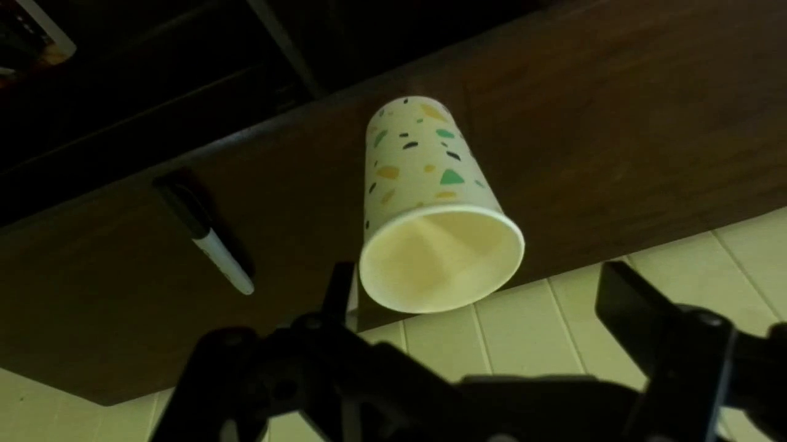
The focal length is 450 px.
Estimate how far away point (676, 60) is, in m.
0.282
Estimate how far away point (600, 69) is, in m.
0.281
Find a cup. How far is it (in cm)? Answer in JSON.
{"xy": [423, 159], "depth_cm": 22.7}
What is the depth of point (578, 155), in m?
0.334
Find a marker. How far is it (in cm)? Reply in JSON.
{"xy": [209, 237], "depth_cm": 32.8}
